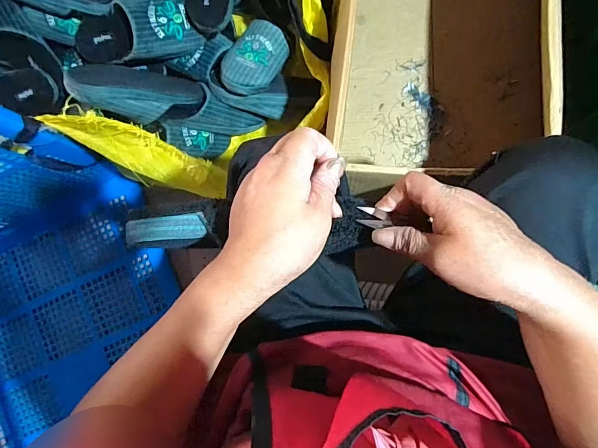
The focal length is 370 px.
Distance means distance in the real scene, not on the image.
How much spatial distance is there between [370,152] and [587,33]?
44.2 centimetres

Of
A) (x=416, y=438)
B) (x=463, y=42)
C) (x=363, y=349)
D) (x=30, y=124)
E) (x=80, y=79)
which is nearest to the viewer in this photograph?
(x=416, y=438)

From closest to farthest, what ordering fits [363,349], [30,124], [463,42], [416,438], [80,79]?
[416,438], [363,349], [30,124], [80,79], [463,42]

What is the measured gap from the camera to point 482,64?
32.62 inches

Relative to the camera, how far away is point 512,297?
0.257 metres

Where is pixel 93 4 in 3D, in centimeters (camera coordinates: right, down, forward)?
(-39.6, -42.3, 70.0)

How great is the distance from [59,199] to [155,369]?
0.768 m

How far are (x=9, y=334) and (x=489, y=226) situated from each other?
3.516ft

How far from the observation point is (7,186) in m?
0.735

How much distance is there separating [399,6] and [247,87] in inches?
16.44

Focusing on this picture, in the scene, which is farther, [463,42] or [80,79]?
[463,42]

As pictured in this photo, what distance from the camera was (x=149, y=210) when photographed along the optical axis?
0.924m

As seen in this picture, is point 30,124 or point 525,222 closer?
point 525,222

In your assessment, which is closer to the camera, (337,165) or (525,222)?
(337,165)

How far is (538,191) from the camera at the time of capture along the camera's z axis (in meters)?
0.387

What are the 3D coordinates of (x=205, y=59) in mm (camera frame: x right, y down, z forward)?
(-193, -341, 763)

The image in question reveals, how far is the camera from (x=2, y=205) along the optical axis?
0.782m

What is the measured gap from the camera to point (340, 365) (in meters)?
0.352

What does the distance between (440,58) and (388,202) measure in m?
0.663

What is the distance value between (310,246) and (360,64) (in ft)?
2.385

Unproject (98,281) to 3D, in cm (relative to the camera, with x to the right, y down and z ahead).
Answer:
(-47.9, 13.8, 86.7)

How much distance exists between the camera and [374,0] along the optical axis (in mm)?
859

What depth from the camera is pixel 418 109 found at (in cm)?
83.4
